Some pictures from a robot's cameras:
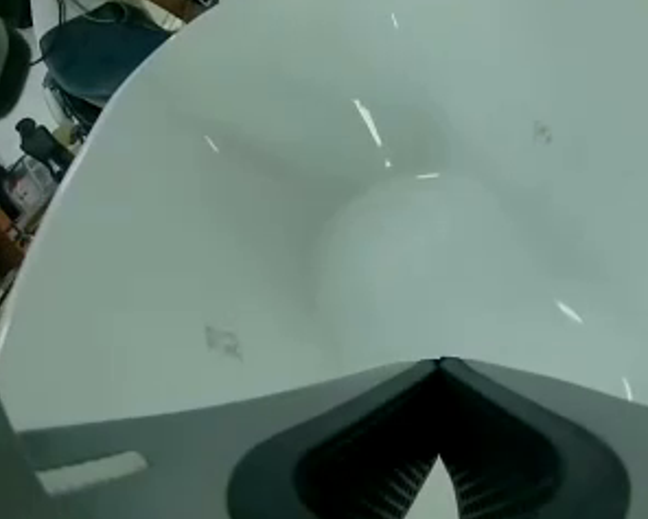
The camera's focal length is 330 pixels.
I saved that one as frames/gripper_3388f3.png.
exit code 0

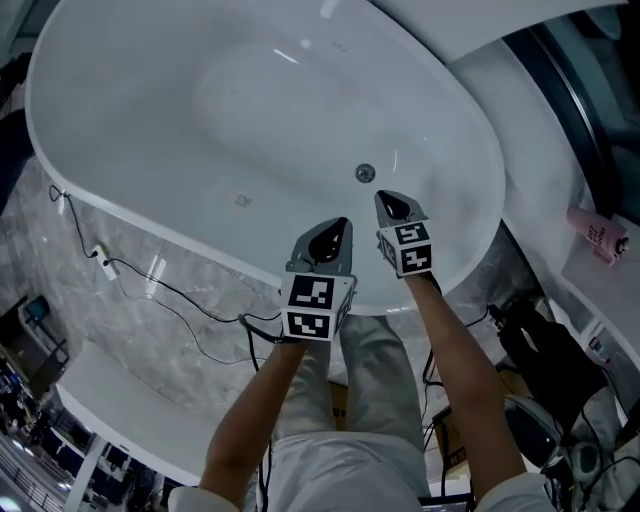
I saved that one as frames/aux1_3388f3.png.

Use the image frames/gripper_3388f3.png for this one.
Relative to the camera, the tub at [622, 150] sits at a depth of 22.3 cm.
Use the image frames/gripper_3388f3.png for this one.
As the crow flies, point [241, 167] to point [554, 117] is 70.1 cm.
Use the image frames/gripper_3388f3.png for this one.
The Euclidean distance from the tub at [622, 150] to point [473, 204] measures 39.2 cm.
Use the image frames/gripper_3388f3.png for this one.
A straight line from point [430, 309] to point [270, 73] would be 69.9 cm long.
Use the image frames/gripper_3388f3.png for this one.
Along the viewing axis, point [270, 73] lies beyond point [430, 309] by 22.2 cm.
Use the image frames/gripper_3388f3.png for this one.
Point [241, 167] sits 81.9 cm from the camera.
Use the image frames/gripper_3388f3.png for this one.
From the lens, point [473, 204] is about 61.5 cm away.
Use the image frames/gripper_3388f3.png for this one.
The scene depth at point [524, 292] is 47.1 cm.
